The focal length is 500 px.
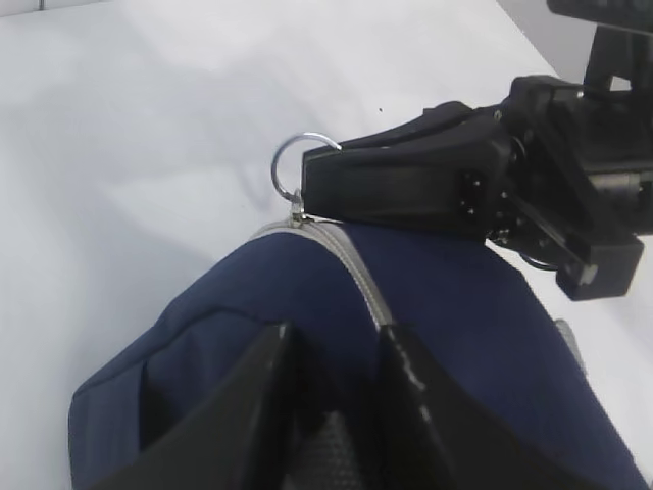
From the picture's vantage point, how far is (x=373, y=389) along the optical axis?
0.384 feet

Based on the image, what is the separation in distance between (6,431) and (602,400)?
0.469 meters

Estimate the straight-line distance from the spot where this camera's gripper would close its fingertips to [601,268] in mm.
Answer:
88

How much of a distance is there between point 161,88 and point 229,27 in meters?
0.105

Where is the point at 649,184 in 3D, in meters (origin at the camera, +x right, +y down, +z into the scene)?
(0.121, -0.017, 0.190)

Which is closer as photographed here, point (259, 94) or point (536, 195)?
point (536, 195)

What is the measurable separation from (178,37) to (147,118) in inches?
3.66

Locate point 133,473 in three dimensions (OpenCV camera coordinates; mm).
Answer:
(-24, 30, 63)

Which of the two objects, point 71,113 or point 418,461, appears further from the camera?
point 71,113

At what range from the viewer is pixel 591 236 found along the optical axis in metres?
0.153

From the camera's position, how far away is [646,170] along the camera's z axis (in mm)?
187

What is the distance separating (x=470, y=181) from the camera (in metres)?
0.188

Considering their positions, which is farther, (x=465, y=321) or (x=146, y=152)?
(x=146, y=152)

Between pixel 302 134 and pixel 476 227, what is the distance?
25.8 cm

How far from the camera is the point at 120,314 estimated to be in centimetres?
30.5

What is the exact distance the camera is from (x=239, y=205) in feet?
1.236

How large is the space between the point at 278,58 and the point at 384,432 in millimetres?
414

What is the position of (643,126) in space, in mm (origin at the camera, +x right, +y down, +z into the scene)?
(121, -39, 194)

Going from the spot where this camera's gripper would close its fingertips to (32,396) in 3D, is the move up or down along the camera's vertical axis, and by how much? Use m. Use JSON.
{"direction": "down", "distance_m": 0.054}

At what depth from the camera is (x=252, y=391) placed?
0.086 metres

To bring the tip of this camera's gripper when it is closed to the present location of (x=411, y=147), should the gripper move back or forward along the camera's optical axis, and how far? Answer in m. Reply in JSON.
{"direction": "forward", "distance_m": 0.068}

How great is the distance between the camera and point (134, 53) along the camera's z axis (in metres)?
0.394

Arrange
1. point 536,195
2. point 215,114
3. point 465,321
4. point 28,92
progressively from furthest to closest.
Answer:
1. point 215,114
2. point 28,92
3. point 536,195
4. point 465,321

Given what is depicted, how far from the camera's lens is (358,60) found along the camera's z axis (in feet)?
1.712

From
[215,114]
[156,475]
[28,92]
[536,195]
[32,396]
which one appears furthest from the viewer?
[215,114]

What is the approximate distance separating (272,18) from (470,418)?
0.477 meters

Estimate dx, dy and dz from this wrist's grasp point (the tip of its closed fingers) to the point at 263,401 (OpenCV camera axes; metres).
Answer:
(-0.013, -0.007, -0.037)
